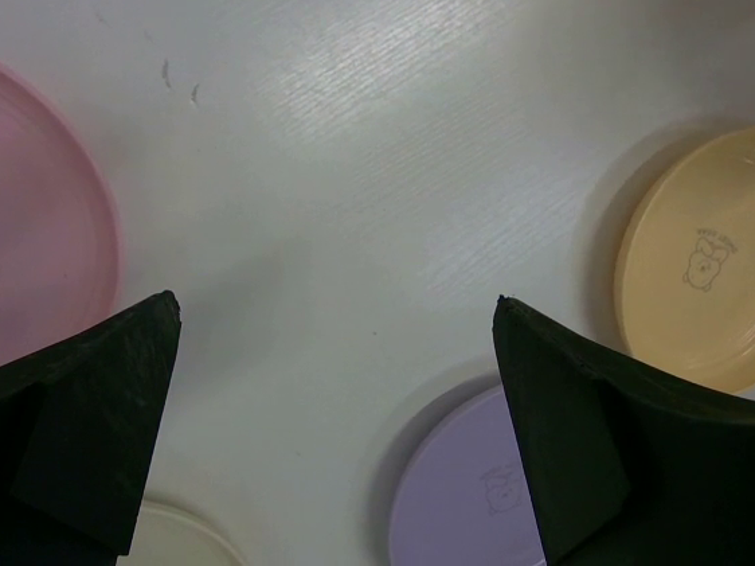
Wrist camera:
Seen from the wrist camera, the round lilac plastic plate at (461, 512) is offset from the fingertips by 8cm right.
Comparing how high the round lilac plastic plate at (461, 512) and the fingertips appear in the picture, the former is lower.
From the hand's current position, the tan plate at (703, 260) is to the right.
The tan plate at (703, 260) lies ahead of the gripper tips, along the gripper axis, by 15cm.
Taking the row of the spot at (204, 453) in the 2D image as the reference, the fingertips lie above it.
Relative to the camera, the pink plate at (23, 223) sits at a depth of 26cm.
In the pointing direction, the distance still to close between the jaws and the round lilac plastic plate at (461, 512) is 1cm.
